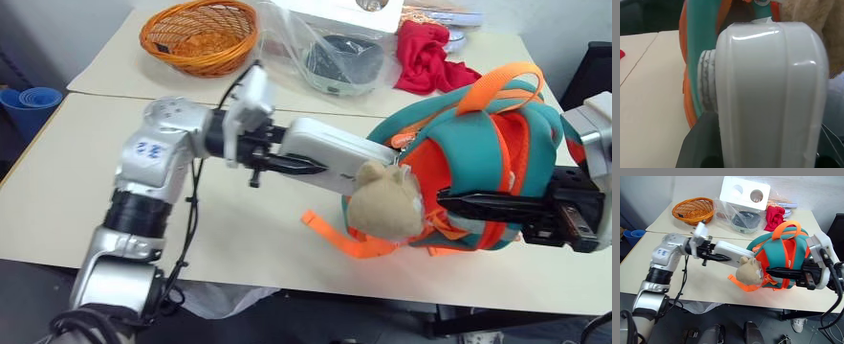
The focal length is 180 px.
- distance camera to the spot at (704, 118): 7.1 centimetres.
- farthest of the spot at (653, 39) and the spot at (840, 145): The spot at (653, 39).
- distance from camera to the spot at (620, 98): 38.0 centimetres.
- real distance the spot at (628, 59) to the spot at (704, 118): 54.3 centimetres.
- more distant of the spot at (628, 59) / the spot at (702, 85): The spot at (628, 59).
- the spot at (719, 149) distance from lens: 6.1 centimetres.
